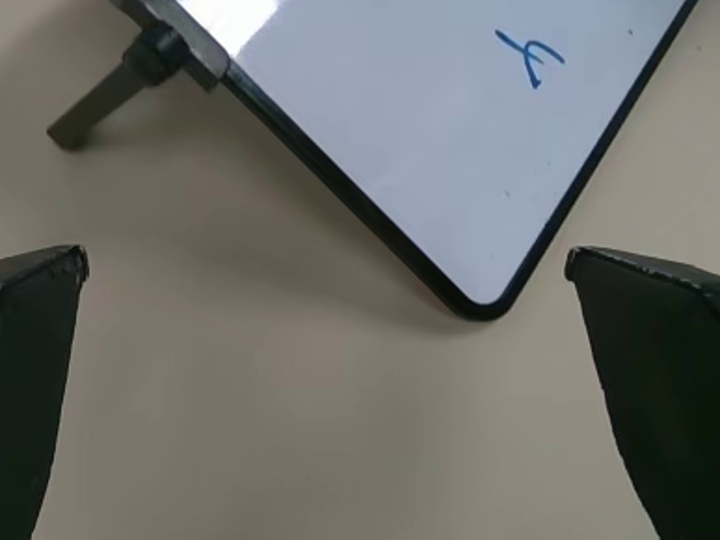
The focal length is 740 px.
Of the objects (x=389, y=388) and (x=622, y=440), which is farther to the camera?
(x=389, y=388)

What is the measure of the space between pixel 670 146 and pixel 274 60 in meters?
0.141

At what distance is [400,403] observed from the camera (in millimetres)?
211

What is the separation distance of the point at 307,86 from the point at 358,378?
0.277 ft

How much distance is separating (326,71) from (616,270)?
0.128 m

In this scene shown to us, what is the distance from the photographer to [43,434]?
0.267 ft

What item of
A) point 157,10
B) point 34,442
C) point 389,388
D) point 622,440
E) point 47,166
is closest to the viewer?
point 34,442

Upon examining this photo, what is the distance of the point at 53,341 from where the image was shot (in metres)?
0.085

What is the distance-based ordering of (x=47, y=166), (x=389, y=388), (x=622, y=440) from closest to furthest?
(x=622, y=440), (x=389, y=388), (x=47, y=166)

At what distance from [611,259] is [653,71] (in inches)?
7.87

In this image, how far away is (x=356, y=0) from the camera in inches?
8.42

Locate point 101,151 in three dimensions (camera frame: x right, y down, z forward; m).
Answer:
(-0.095, -0.043, 0.259)

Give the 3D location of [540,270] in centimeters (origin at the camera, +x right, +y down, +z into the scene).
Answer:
(5.4, 0.0, 23.3)

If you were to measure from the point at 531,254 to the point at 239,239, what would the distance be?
0.092 metres

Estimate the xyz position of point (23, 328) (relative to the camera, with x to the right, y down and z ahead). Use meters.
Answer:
(-0.036, 0.006, 0.075)

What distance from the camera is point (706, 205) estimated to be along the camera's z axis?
24.4 cm

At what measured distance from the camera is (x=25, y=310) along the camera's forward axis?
0.075 metres

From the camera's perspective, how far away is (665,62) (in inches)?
10.89

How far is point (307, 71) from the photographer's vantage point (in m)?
0.203

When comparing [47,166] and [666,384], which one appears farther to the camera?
[47,166]

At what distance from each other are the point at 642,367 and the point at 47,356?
70 mm

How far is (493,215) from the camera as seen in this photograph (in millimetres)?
225

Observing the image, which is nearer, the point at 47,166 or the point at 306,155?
the point at 306,155
